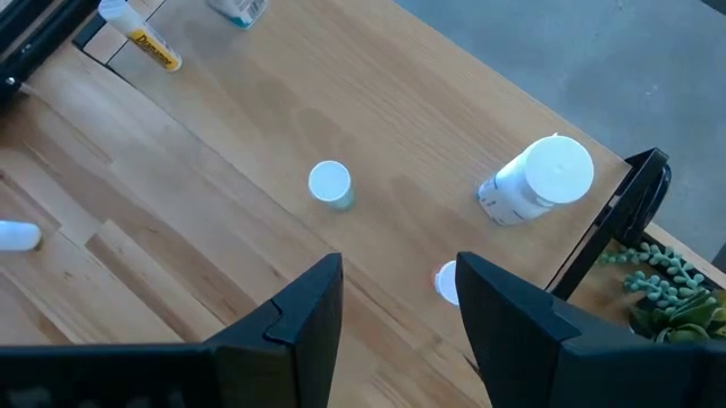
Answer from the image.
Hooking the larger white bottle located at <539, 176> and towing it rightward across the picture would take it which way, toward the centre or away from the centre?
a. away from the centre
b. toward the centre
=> a.
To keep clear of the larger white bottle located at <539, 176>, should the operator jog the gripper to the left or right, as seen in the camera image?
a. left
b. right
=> a.
